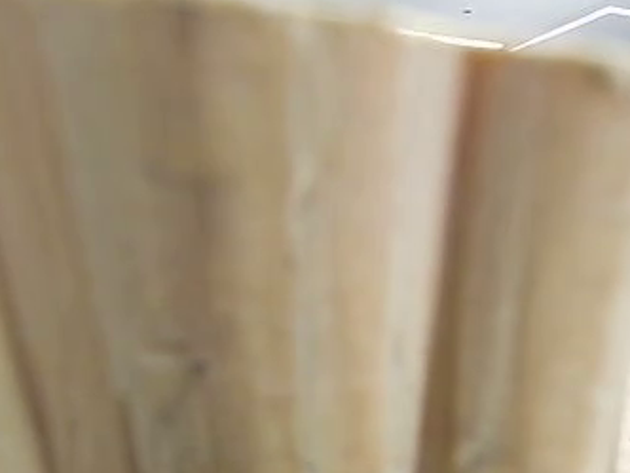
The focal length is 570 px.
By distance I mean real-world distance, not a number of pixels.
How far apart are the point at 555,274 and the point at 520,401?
0.011 meters

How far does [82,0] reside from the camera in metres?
0.041

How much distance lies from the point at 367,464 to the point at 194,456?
0.015 meters

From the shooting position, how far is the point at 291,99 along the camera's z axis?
0.044m

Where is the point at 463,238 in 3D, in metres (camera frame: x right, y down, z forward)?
(0.012, 0.000, 0.048)

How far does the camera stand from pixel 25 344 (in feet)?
0.141

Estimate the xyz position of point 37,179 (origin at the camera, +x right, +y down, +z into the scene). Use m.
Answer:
(-0.021, -0.004, 0.042)

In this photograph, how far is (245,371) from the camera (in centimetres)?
4.5

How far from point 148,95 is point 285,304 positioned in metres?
0.018

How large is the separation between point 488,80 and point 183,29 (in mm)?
23

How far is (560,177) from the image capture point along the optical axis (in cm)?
4.8

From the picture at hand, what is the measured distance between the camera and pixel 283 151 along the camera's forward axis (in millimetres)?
44

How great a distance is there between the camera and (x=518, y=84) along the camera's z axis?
47 millimetres

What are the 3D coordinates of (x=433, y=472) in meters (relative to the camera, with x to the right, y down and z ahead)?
(0.010, 0.021, 0.050)

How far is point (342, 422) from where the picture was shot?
0.154 ft

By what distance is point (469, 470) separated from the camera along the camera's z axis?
5.0cm
